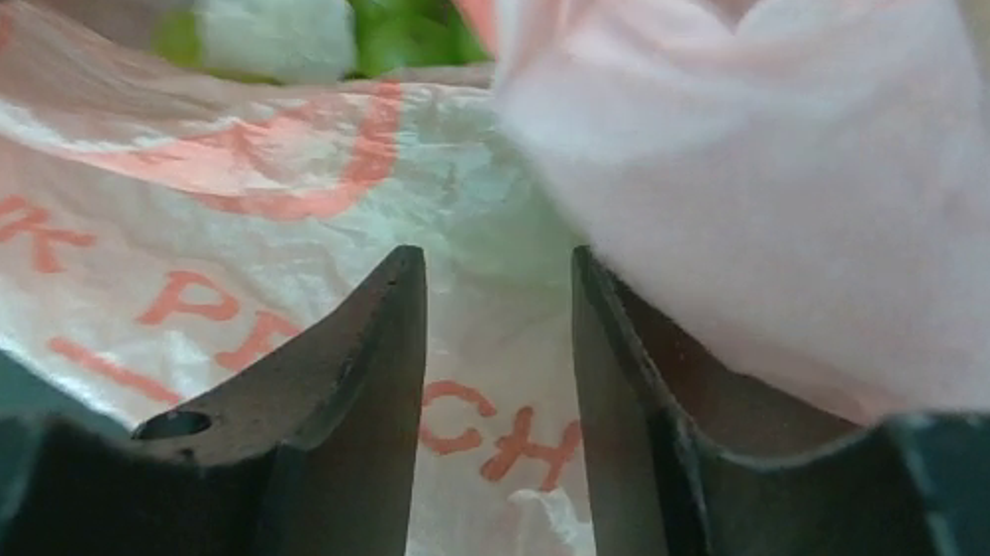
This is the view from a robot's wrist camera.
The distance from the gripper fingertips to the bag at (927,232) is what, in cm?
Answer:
Around 6.8 centimeters
